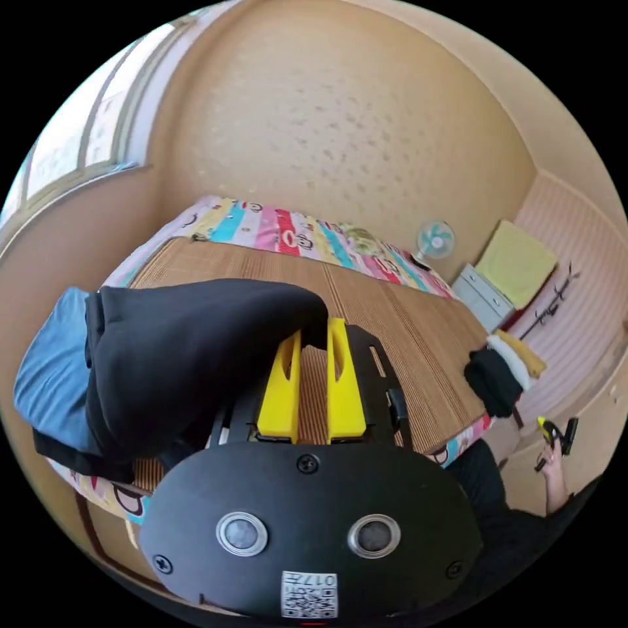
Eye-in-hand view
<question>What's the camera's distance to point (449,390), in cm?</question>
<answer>58.3 cm.</answer>
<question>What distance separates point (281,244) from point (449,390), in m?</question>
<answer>0.998 m.</answer>
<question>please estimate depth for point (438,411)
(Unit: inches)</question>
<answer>19.3 in.</answer>
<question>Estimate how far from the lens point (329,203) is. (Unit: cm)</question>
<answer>136.7 cm.</answer>
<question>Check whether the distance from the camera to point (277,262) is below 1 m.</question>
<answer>Yep.</answer>
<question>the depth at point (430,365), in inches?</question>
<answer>25.3 in.</answer>
